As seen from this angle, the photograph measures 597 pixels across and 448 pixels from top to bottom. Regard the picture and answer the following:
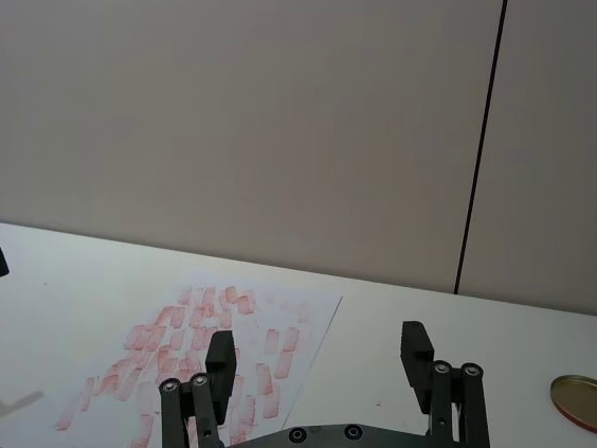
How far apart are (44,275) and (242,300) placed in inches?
10.75

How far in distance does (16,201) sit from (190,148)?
0.36m

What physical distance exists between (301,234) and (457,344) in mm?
230

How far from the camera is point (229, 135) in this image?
52.4 cm

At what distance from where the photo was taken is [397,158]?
0.46 m

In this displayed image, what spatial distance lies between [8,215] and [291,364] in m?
0.60

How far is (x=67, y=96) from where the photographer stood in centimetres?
58.2

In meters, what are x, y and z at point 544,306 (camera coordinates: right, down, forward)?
(0.283, 0.095, 0.466)

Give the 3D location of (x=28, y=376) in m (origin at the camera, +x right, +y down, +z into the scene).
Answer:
(-0.254, 0.143, 0.392)

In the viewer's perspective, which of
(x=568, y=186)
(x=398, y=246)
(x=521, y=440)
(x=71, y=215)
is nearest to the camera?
(x=521, y=440)

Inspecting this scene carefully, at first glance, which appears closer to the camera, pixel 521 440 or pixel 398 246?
pixel 521 440

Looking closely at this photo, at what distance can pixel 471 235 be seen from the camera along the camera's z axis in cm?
46.5

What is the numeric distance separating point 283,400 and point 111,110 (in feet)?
1.45

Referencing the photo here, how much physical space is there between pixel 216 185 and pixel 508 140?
13.89 inches

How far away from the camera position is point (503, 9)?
0.38 m

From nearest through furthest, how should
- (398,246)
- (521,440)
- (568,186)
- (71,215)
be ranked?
1. (521,440)
2. (568,186)
3. (398,246)
4. (71,215)

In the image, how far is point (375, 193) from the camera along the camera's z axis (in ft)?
1.60

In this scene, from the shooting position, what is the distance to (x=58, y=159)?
2.073 ft

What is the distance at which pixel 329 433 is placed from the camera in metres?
0.10

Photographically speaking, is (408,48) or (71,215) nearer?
(408,48)

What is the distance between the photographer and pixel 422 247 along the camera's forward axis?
490mm

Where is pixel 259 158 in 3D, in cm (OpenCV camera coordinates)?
(-4.8, -8.1, 52.1)
